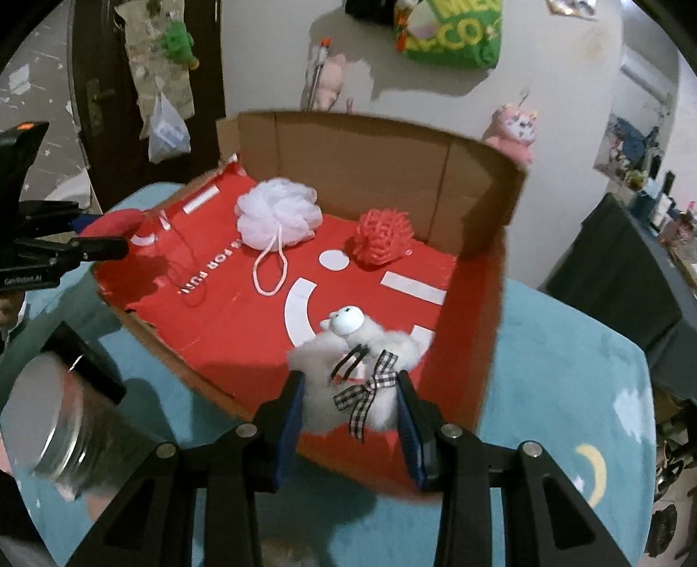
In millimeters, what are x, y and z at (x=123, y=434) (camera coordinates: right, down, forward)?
(-187, 119, 148)

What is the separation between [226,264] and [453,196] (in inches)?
9.94

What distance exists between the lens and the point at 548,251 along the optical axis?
965mm

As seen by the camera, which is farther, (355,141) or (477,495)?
(355,141)

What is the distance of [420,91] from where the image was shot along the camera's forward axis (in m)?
0.837

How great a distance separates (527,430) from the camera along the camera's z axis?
16.9 centimetres

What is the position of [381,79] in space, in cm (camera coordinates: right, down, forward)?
(12.8, -79.4, 86.5)

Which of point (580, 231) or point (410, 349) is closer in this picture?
point (410, 349)

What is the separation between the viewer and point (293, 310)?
24.3 cm

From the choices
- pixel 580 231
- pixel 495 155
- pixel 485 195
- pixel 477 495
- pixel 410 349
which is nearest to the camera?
pixel 477 495

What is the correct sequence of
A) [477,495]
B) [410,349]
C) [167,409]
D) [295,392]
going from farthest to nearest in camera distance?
[167,409]
[410,349]
[295,392]
[477,495]

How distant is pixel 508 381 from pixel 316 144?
12.65 inches

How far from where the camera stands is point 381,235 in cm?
25.0

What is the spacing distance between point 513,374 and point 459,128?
96.8cm

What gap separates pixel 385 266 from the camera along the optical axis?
296 mm

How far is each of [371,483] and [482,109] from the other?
1.090 metres

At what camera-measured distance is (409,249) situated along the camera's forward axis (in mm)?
311

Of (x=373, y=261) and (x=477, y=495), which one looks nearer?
(x=477, y=495)

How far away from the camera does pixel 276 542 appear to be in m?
0.113

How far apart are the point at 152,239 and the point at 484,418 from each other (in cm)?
38.4

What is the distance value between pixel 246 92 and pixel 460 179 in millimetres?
1401

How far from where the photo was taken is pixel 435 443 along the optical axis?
6.9 centimetres

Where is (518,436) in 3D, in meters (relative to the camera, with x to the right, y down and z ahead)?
(0.137, 0.118, 0.167)
